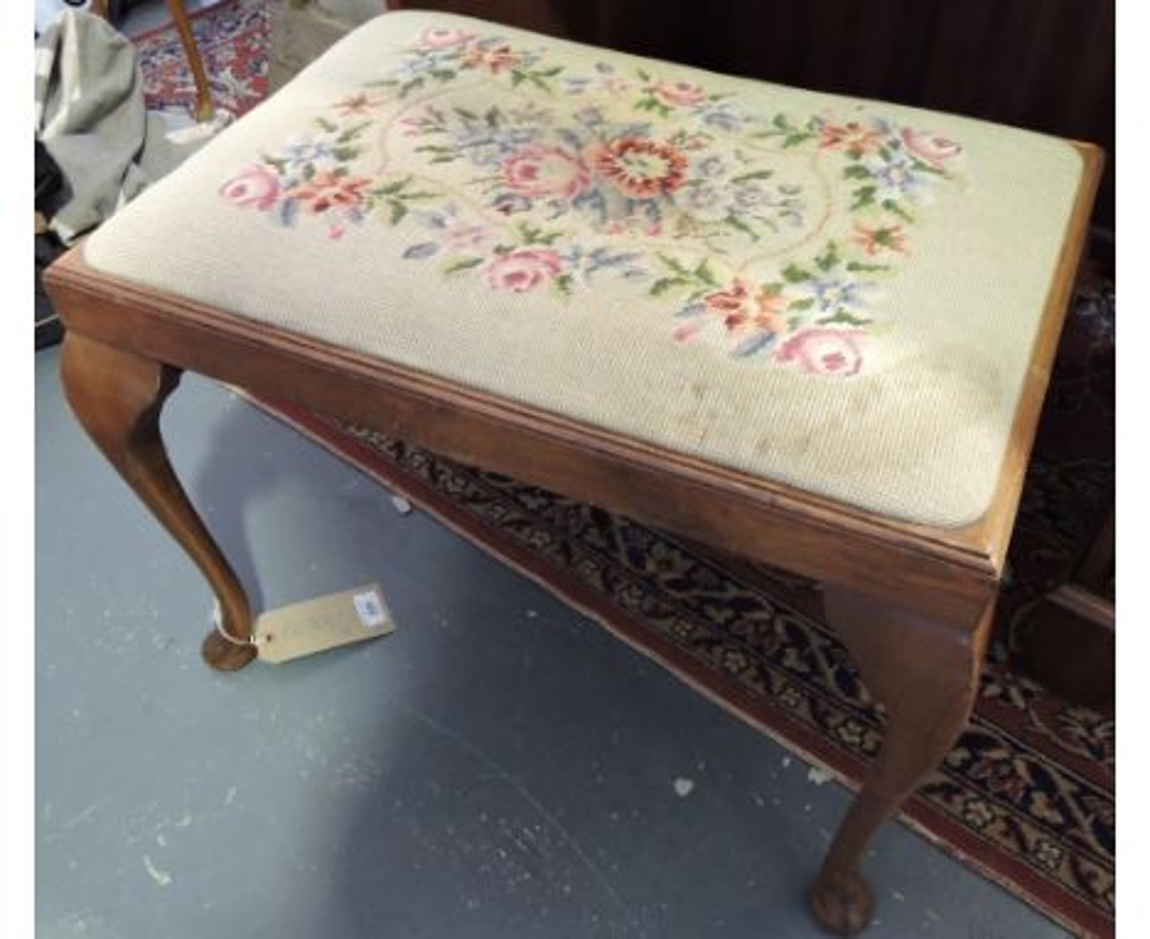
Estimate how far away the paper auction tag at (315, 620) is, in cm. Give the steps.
Edges: (252, 644), (388, 607)
True size ≈ 15.2 cm
Size in the image = √((388 − 252)² + (644 − 607)²) = 141 px
Focal length ≈ 980 px
Distance from the camera = focal length × true size / size in the image = 980 × 15.2 / 141 = 105.6 cm
